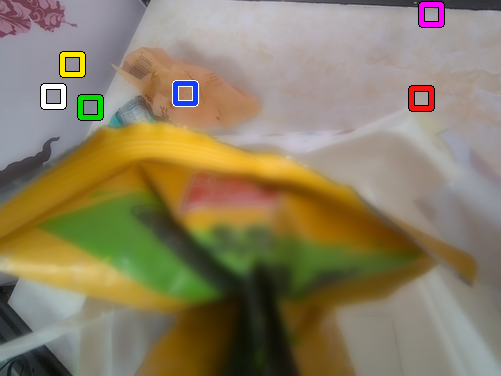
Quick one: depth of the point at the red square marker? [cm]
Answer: 30.8 centimeters
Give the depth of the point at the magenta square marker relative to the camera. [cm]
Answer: 32.1 centimeters
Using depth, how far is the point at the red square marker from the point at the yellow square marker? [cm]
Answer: 68.7 centimeters
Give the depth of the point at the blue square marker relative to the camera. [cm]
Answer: 33.0 centimeters
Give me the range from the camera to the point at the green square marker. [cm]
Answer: 58.9 centimeters
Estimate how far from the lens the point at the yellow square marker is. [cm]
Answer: 52.4 centimeters
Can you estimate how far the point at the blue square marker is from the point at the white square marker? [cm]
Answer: 39.2 centimeters
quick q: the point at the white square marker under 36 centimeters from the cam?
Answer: no
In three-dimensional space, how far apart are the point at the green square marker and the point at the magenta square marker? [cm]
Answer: 71.8 centimeters
